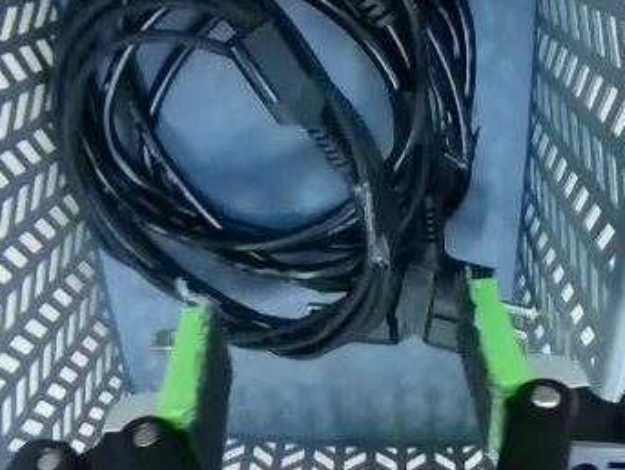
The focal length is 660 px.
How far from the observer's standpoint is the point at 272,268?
0.28 m

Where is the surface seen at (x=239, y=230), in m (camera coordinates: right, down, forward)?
(-0.032, -0.002, 0.290)

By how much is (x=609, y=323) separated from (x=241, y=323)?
0.18 m

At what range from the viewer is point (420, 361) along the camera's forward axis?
1.077 ft

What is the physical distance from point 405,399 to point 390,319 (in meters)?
0.08

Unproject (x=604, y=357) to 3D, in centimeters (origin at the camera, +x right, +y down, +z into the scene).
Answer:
(8.2, 3.6, 17.4)

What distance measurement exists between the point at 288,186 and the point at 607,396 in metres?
0.17

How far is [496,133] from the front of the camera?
0.876ft

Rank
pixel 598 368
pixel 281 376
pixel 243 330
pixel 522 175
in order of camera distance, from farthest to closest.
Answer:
pixel 281 376 > pixel 243 330 > pixel 522 175 > pixel 598 368

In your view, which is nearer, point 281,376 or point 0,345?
point 0,345

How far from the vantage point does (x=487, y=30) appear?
0.808ft

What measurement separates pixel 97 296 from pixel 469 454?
212 mm

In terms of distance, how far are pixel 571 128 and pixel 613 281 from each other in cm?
6.2

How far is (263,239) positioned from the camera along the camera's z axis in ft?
0.93

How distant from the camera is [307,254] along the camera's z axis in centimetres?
28.3

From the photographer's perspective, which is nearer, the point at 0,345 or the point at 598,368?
the point at 598,368

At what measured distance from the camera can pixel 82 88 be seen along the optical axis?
25.7 cm

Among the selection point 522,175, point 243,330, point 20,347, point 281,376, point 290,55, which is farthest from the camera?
point 281,376

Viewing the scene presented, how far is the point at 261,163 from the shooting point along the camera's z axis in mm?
287

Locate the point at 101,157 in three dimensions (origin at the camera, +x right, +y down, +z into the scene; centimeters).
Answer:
(-9.2, -3.2, 27.7)

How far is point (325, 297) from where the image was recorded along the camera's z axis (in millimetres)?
311

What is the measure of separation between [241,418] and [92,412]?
86 millimetres

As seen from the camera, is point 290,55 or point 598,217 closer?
point 598,217
